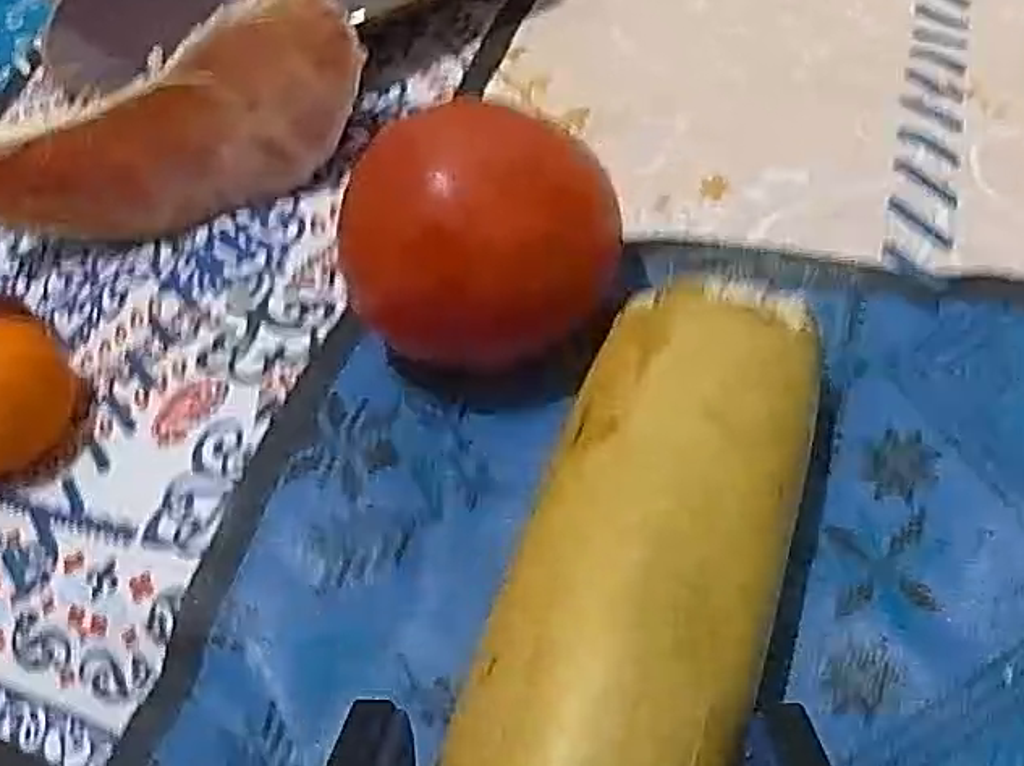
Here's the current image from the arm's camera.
What's the actual width across the red tomato? A rough figure will do.
Answer:
0.05 m
I'd like the distance from the camera to the red tomato. A rough figure will do.
Answer:
0.15 m
